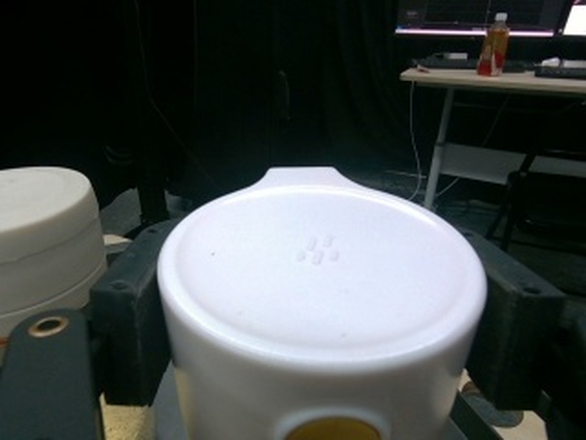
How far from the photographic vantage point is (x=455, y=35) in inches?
66.45

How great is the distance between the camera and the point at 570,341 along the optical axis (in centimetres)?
6.8

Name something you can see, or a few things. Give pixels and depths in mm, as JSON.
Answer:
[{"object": "white-capped jar", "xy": [323, 303], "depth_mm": 64}]

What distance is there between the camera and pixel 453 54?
1733mm

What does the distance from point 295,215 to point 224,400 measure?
40 millimetres

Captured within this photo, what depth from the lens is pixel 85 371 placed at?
0.054 meters

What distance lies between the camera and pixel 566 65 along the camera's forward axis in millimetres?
1549

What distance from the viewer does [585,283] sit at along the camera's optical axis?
1.650 meters

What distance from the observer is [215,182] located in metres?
1.877

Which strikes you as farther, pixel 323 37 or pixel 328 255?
pixel 323 37

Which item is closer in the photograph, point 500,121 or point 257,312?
point 257,312

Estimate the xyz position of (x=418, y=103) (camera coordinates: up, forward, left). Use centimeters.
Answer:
(57.2, 199.1, -61.3)

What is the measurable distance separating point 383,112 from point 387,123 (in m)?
0.061

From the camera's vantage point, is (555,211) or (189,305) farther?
(555,211)

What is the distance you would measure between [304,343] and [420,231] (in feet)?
0.128

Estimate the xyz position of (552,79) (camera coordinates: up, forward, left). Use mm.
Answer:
(472, 1383, -869)

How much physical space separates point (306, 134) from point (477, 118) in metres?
0.789

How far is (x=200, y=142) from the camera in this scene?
1.813 m
